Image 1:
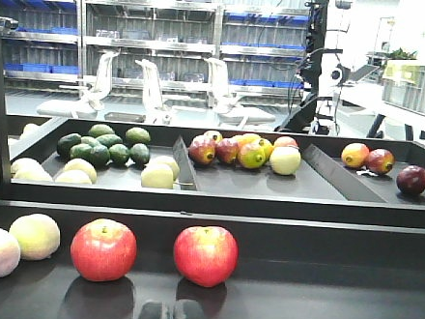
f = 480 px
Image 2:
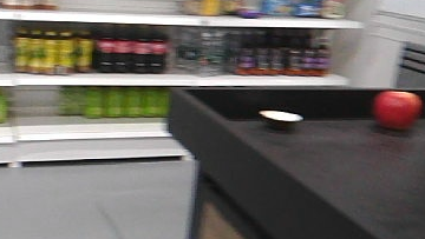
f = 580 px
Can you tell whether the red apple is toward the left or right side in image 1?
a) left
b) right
a)
